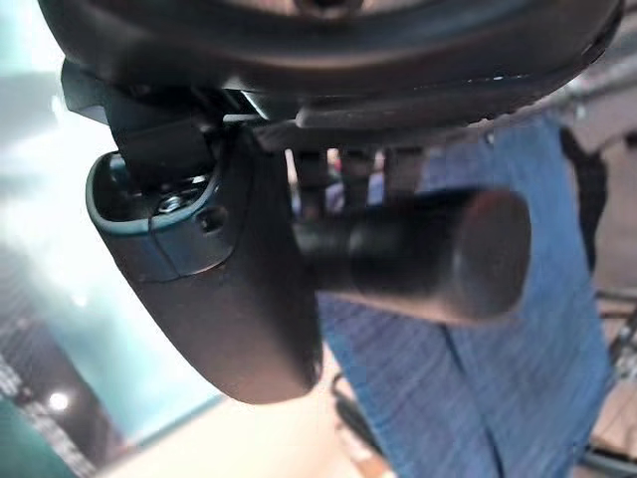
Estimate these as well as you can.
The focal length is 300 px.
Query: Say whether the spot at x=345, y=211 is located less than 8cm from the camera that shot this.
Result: No
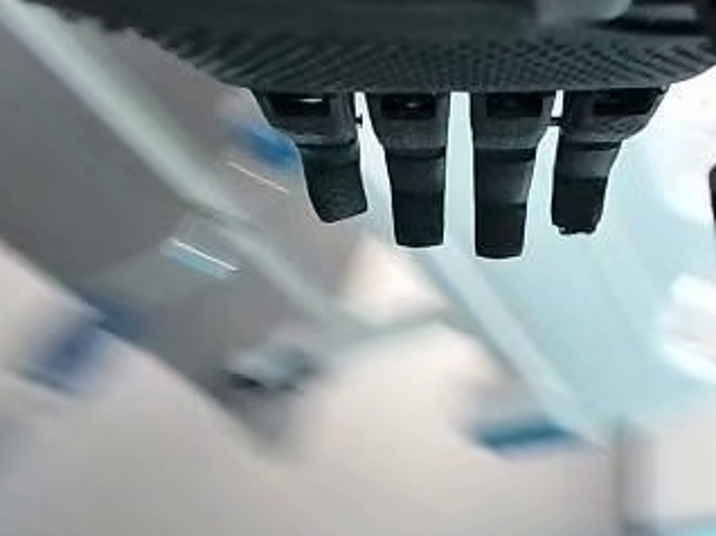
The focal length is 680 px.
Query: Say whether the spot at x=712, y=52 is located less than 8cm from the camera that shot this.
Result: Yes
